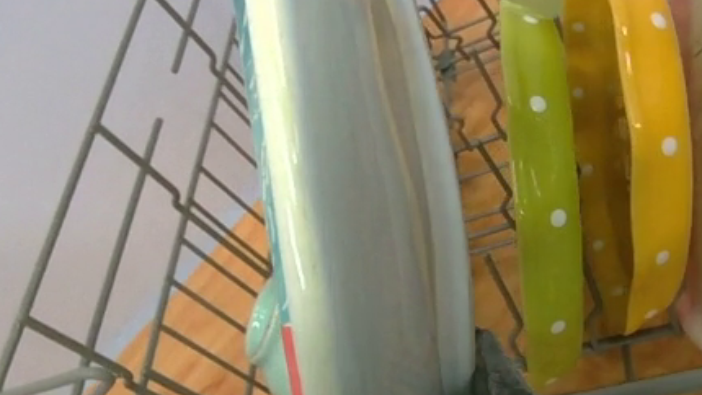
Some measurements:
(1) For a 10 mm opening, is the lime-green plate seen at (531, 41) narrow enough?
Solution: no
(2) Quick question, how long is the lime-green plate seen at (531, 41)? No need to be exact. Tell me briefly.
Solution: Tip to tip, the lime-green plate seen at (531, 41) measures about 160 mm.
